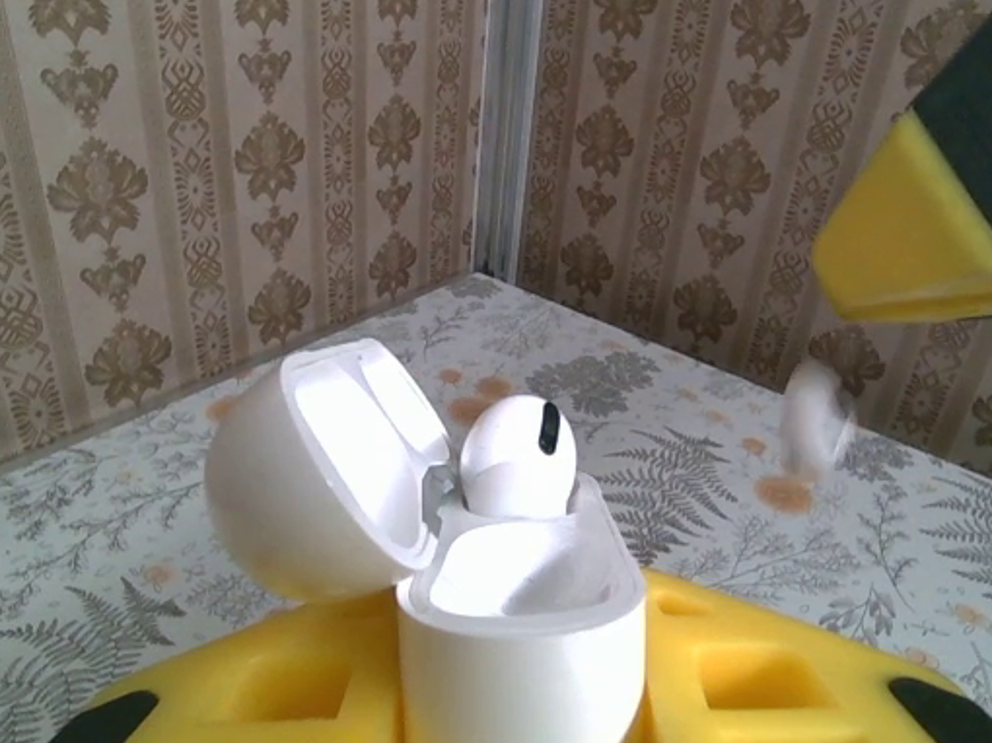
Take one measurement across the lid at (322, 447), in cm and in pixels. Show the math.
Real size ≈ 2.1 cm
Edge pixels: (304, 353), (352, 596)
Size in pixels = sqrt((352 - 304)^2 + (596 - 353)^2) = 248 px
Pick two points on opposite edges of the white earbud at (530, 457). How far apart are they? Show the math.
Real size ≈ 1.5 cm
Edge pixels: (461, 457), (576, 457)
Size in pixels = 576 - 461 = 115 px
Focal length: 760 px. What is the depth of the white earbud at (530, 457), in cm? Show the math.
Distance = focal length * real size / size in pixels = 760 * 1.5 / 115 = 9.9 cm
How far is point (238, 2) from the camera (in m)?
0.55
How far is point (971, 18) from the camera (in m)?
0.55
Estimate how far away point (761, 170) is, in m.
0.68
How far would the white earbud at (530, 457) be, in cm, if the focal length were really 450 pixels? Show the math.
Distance = focal length * real size / size in pixels = 450 * 1.5 / 115 = 5.9 cm
